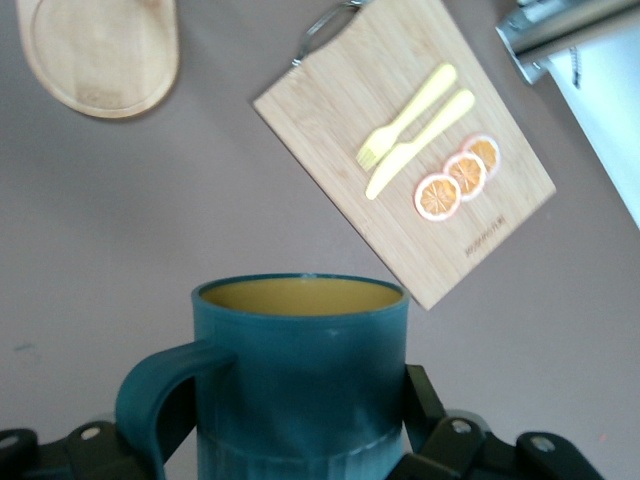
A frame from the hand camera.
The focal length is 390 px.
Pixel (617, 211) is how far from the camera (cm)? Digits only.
55.6
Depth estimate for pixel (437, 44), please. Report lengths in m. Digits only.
0.438
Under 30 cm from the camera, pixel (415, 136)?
No
